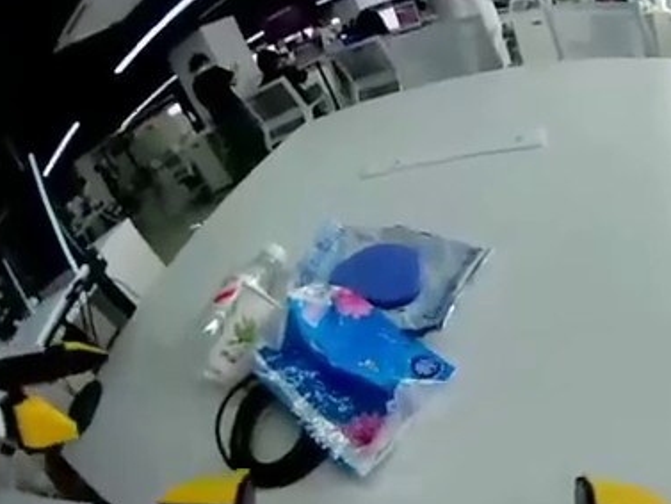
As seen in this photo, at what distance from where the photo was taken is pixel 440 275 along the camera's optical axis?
0.323 meters

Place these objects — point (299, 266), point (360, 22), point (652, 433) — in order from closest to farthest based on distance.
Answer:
1. point (652, 433)
2. point (299, 266)
3. point (360, 22)

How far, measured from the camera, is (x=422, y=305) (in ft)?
0.997

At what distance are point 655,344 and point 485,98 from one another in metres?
0.677

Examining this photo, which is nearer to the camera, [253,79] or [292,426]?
[292,426]

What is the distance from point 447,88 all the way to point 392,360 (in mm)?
866

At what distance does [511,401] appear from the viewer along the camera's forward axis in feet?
0.690

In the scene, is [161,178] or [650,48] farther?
[161,178]

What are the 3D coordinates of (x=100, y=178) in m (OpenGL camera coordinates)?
(-3.473, 1.199, -4.642)

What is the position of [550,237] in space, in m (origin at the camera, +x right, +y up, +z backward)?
(0.200, 0.020, -0.311)

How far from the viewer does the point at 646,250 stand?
9.54 inches

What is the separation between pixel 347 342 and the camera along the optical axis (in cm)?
27.6

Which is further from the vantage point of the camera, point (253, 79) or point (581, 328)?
point (253, 79)

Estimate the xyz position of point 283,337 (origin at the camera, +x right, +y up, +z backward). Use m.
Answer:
(-0.043, -0.068, -0.299)

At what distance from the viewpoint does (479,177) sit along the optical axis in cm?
45.5

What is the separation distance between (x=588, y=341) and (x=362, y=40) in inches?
109.46

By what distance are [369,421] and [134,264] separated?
211.6cm

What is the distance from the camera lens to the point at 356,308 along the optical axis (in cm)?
30.9

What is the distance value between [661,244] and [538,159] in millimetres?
227

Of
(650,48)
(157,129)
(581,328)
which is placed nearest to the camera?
(581,328)

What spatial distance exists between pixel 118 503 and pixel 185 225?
3.976 metres

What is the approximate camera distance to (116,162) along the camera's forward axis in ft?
15.500

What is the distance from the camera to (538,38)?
7.377 ft
